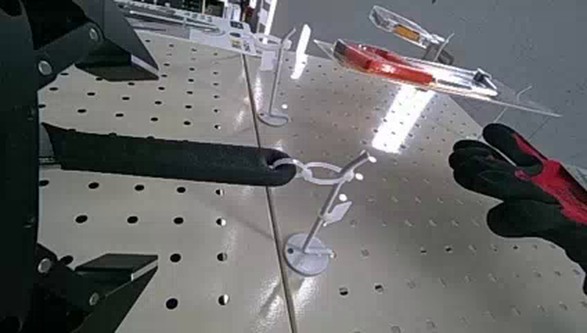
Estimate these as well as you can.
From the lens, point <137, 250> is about 7.2 inches away.
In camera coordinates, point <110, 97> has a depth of 11.1 inches.
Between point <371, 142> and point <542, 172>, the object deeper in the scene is point <371, 142>.
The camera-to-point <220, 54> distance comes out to 16.6 inches.
